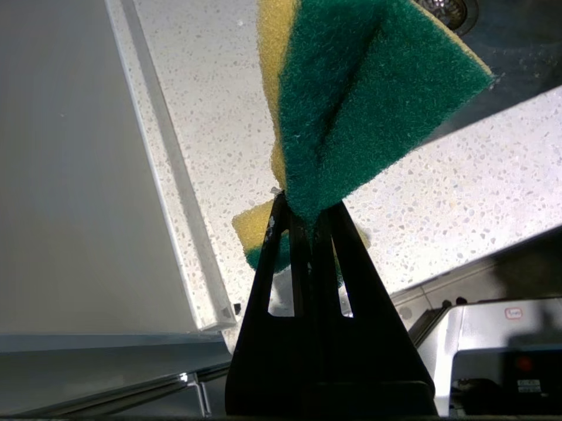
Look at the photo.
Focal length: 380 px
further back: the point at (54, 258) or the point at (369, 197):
The point at (369, 197)
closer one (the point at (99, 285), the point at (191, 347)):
The point at (99, 285)
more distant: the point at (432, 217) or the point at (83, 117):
The point at (432, 217)
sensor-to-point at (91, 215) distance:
188 mm
